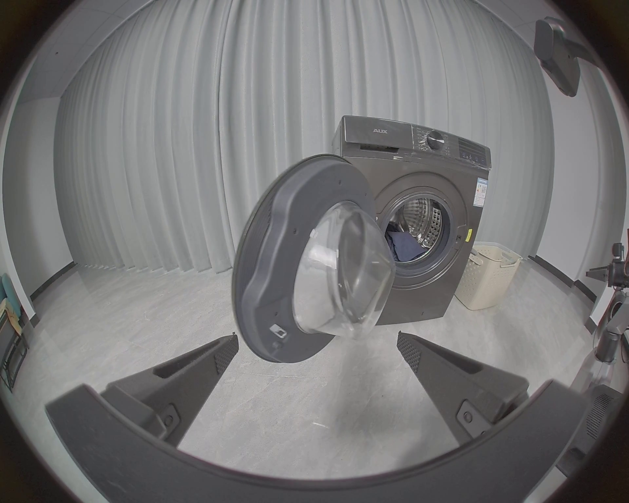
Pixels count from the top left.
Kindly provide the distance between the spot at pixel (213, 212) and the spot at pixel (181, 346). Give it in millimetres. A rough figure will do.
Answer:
Straight line: 829 mm.
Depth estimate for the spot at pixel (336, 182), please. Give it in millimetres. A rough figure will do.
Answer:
That's 271 mm.
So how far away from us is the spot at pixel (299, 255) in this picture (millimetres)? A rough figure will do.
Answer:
Depth: 240 mm.
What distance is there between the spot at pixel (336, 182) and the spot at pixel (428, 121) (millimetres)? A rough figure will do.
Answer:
My estimate is 1157 mm.
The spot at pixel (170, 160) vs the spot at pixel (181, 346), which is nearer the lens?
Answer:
The spot at pixel (181, 346), I think.
